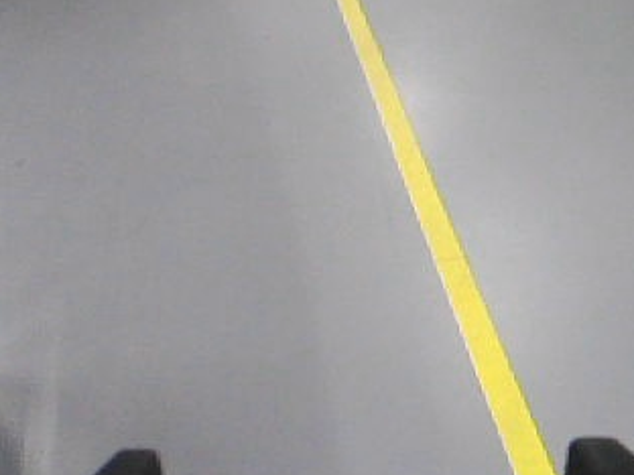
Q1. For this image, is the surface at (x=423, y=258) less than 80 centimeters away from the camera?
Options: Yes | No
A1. No

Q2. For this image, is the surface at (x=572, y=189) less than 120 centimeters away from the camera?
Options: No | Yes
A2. No

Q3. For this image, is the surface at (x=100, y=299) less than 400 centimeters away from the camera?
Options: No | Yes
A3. Yes

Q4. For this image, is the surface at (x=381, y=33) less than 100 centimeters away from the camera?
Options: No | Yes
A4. No

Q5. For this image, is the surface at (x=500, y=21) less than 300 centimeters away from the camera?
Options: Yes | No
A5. Yes

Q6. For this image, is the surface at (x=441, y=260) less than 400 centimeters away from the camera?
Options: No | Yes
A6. Yes

